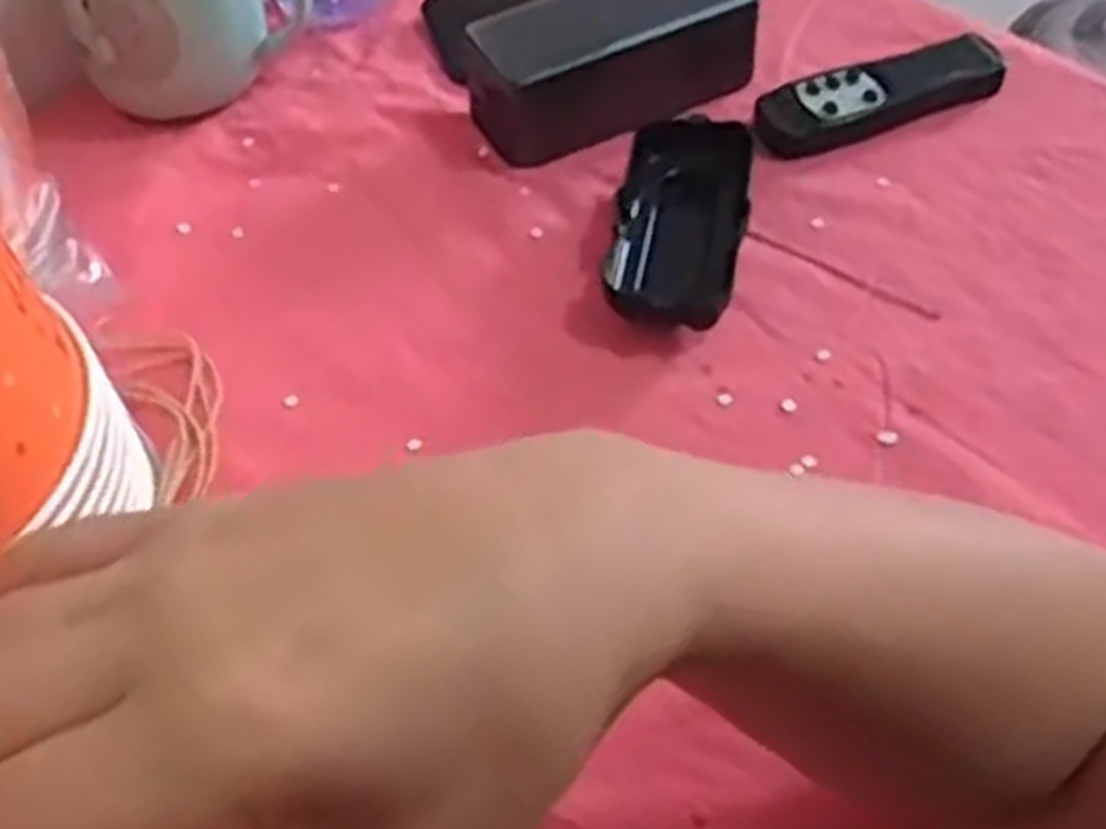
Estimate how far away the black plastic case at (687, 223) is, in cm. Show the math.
Opposite edges: (701, 115), (660, 326)
Physical span ≈ 9.0 cm
Apparent span = √((701 − 660)² + (326 − 115)²) = 215 px
Focal length ≈ 1290 px
Distance = focal length × physical span ÷ apparent span = 1290 × 9.0 ÷ 215 = 54.0 cm
